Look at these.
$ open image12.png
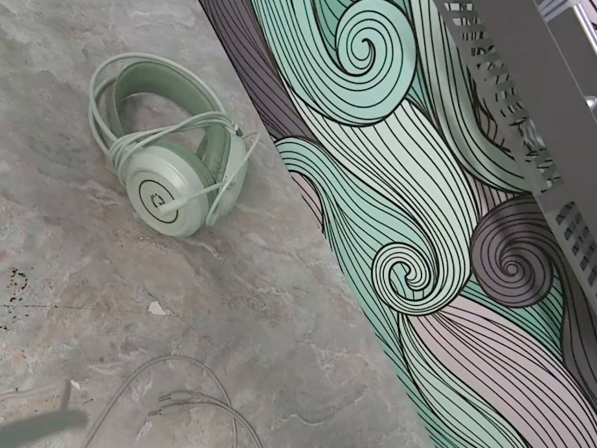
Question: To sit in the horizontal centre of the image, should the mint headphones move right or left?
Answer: right

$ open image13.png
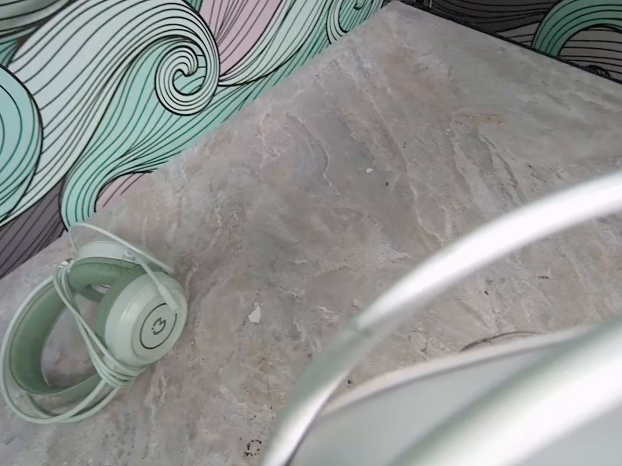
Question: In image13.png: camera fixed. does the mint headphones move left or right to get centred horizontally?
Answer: right

